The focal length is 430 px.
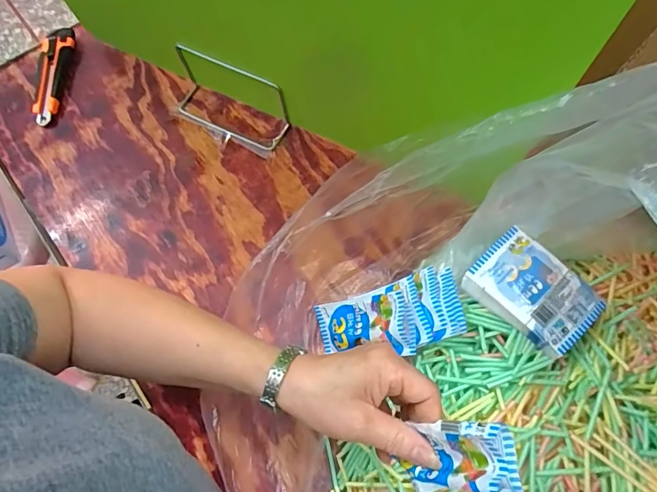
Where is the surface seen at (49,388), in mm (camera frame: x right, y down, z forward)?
(-153, 78, 237)

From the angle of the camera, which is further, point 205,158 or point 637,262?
point 205,158

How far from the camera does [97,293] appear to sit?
345mm

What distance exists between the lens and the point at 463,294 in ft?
1.385

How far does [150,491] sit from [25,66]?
670 mm

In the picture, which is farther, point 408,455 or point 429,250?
point 429,250

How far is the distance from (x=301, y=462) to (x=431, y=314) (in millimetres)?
190

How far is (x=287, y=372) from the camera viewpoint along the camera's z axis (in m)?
0.307

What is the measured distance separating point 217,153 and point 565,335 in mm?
442

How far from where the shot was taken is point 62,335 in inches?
13.14

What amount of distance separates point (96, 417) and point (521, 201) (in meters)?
0.367

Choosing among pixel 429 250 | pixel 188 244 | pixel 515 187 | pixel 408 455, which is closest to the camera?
pixel 408 455

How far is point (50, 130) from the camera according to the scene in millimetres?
589

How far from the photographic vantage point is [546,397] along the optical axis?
0.385m

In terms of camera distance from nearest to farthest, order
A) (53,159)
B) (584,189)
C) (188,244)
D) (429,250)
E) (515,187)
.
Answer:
(584,189), (515,187), (429,250), (188,244), (53,159)

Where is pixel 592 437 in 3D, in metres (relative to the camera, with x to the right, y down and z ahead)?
(0.219, 0.160, 0.360)

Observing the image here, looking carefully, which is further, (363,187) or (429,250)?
(429,250)

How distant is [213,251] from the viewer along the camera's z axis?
0.510 m

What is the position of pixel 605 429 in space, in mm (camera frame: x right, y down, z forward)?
(229, 152, 359)

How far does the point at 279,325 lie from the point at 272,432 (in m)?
0.106

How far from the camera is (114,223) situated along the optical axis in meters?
0.531

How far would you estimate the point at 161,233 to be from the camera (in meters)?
0.522

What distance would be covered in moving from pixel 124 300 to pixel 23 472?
16.4 cm
